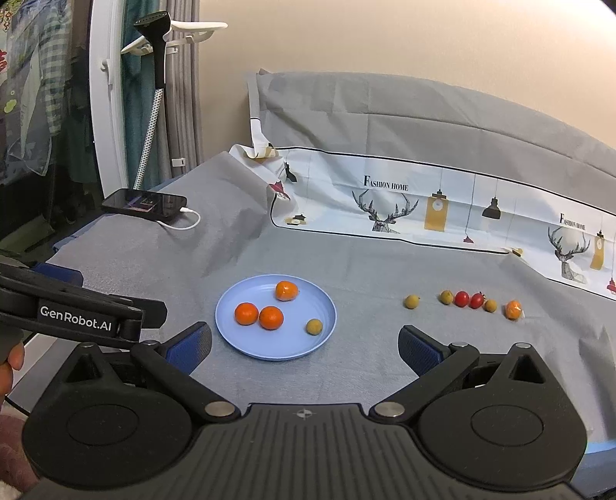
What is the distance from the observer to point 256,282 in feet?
1.751

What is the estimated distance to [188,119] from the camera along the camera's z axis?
0.993 meters

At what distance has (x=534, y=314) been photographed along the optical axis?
1.583ft

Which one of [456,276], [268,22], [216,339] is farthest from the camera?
[268,22]

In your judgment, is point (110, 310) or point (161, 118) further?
point (161, 118)

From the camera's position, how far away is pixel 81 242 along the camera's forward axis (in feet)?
1.134

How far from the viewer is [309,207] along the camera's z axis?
2.738 feet

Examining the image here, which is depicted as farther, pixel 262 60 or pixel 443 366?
pixel 262 60

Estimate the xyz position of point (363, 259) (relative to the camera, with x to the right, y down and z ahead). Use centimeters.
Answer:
(13.2, 0.3, 65.2)

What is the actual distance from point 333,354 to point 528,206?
69.1 cm

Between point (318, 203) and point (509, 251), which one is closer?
point (509, 251)

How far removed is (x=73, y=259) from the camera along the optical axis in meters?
0.320

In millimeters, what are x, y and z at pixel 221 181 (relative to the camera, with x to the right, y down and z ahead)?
(-183, -168, 596)

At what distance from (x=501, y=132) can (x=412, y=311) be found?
56.7cm

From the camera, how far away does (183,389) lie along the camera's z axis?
6.3 cm

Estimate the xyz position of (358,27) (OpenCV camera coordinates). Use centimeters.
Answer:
(17.6, -77.1, 72.4)

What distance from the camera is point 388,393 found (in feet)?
1.200

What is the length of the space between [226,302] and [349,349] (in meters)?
0.222

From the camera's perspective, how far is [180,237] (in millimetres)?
462

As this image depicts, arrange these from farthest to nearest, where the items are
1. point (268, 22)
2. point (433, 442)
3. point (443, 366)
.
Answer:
1. point (268, 22)
2. point (443, 366)
3. point (433, 442)

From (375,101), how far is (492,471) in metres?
0.833

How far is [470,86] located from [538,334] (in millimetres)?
759

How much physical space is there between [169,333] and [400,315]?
0.394m
